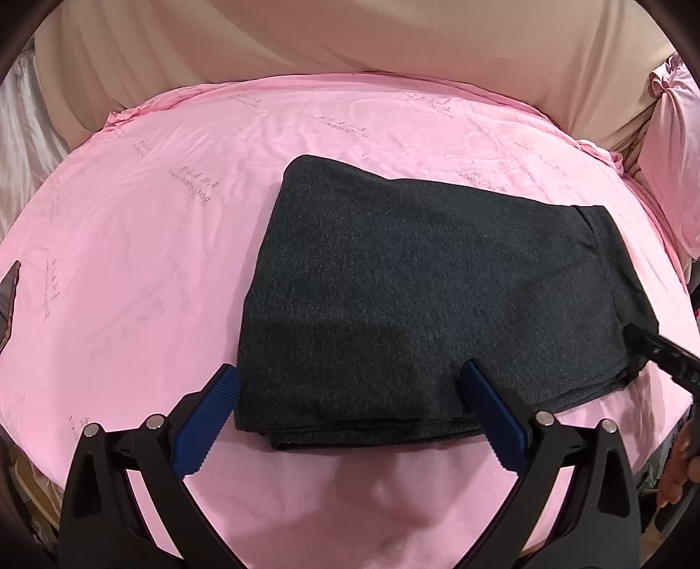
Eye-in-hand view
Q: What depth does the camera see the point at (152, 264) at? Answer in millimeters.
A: approximately 175 millimeters
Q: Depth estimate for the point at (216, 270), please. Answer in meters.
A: approximately 0.175 meters
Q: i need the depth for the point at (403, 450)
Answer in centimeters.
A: approximately 11.6 centimeters
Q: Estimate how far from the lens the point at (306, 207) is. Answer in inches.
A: approximately 6.7 inches
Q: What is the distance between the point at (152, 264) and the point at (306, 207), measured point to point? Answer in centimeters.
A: approximately 13.5 centimeters
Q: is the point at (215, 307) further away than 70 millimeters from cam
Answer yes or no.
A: yes
